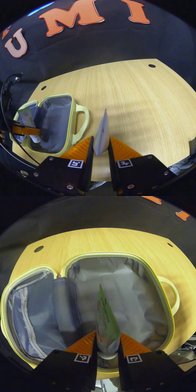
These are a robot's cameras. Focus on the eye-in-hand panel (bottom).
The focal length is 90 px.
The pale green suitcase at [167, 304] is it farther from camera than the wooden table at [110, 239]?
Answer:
no
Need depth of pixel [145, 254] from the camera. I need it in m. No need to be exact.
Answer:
Maybe 0.31 meters.
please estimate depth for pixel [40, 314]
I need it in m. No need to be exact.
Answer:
It's about 0.16 meters away.
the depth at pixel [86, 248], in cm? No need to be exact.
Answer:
30 centimeters or so.
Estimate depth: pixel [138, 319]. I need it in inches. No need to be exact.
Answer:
Somewhere near 7 inches.
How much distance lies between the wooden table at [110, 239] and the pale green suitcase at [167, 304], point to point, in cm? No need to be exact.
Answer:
It comes to 37 centimeters.
